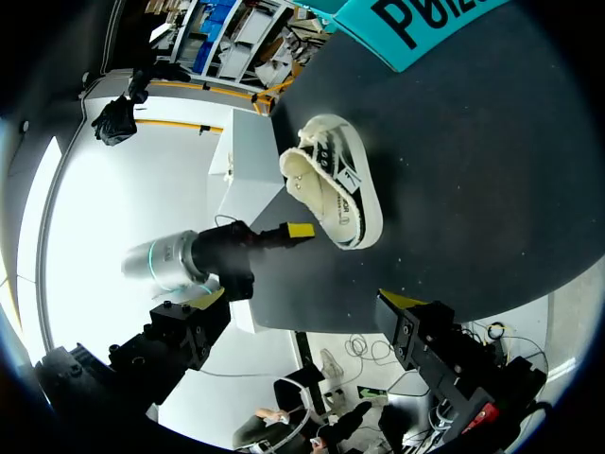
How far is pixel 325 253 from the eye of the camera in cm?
38.8

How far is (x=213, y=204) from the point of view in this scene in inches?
30.08

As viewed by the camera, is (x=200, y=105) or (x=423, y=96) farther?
(x=200, y=105)

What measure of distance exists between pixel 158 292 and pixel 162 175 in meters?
1.58

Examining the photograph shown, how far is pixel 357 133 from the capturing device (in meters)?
0.32

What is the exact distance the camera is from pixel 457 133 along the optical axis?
179mm

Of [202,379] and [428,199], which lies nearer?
[428,199]

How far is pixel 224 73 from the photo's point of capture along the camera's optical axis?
1599 mm

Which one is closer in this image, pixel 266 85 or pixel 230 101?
pixel 230 101

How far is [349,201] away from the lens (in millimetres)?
261

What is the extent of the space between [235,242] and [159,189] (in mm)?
1597

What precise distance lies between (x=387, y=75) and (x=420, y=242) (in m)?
0.28

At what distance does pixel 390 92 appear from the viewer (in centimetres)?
25.3

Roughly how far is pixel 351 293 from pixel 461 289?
0.19m

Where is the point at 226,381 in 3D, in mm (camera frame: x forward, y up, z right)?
(1151, -1269, -626)

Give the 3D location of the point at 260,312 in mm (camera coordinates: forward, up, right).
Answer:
(656, -314, -156)

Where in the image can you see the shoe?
(333,194)

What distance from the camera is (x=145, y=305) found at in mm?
1023
